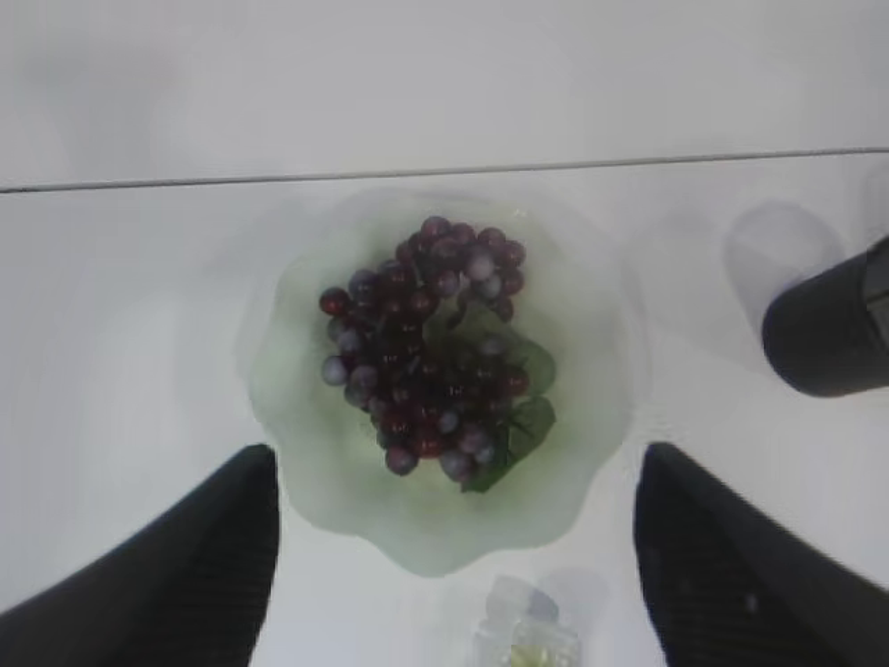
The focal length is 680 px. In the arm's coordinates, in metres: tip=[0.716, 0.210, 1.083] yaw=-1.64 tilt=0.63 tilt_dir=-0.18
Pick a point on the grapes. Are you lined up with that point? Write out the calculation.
Grapes: at (424, 368)
Where the gripper would land if lowered vertically: (409, 490)
Error right in the picture ~ 0.005 m
Error up in the picture ~ 0.068 m
Picture right, in the arm's axes = (cos(yaw), sin(yaw)) = (cos(-1.64), sin(-1.64)) = (-0.069, -0.998)
Picture up, in the arm's axes = (-sin(yaw), cos(yaw)) = (0.998, -0.069)
Move = error right * picture right + error up * picture up = 0.005 * (-0.069, -0.998) + 0.068 * (0.998, -0.069) = (0.068, -0.010) m
New position = tip + move = (0.716, 0.210) + (0.068, -0.010) = (0.784, 0.200) m
Distance to move = sqrt(0.068**2 + (-0.010)**2) = 0.069 m
Lined up (within 0.02 m)? 0.069 >= 0.02, so no
